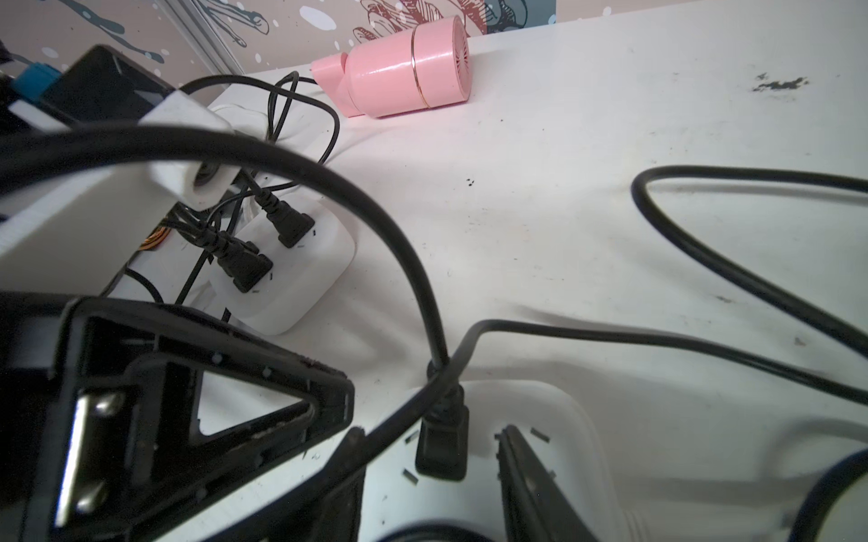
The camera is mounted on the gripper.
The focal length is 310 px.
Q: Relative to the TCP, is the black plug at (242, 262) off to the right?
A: nope
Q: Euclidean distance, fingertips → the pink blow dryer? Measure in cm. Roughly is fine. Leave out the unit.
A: 29
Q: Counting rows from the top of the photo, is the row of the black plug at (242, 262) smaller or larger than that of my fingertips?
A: smaller
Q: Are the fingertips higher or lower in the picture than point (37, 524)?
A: higher
